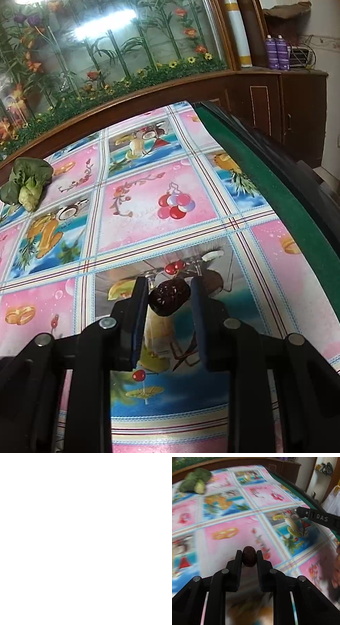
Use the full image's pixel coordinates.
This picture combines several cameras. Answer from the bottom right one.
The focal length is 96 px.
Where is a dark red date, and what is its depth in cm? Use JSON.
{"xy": [248, 556], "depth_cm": 11.2}
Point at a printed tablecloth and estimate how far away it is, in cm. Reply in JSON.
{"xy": [222, 522], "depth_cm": 20.6}
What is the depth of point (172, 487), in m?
0.323
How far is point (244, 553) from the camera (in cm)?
11.6
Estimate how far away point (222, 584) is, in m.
0.062
